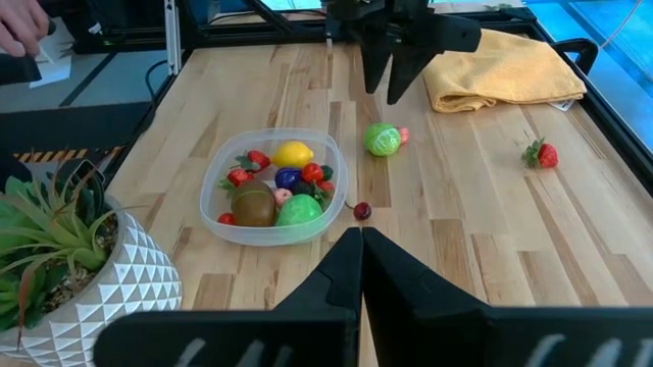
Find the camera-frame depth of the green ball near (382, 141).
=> That's 44.9 centimetres.
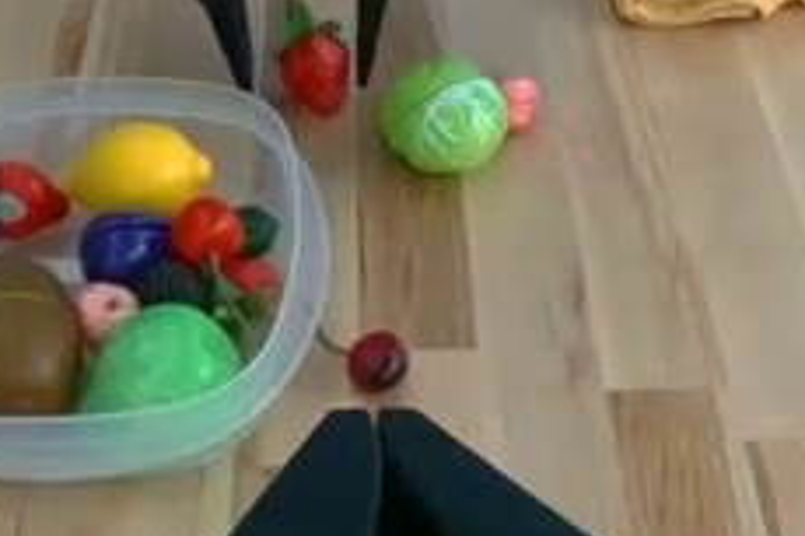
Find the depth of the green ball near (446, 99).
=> That's 45.1 centimetres.
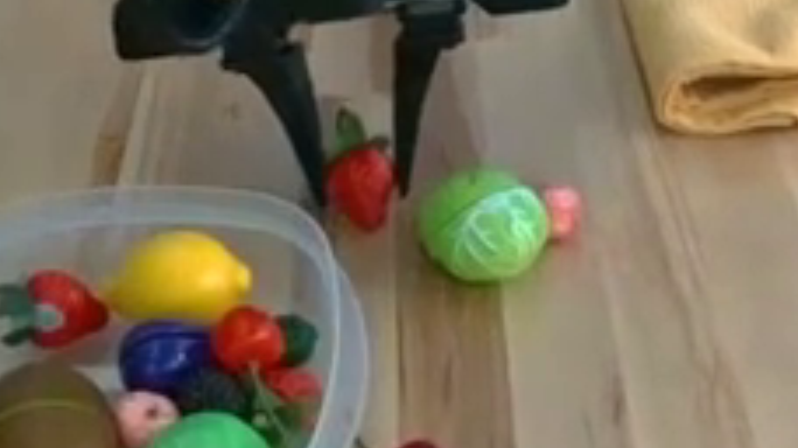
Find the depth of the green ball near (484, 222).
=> That's 45.1 centimetres.
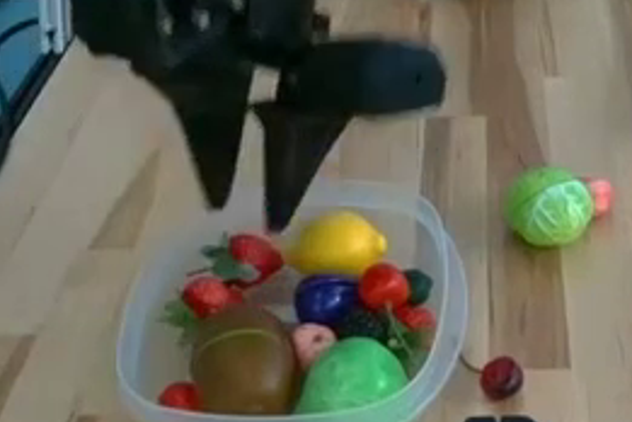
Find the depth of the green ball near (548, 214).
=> That's 44.8 centimetres.
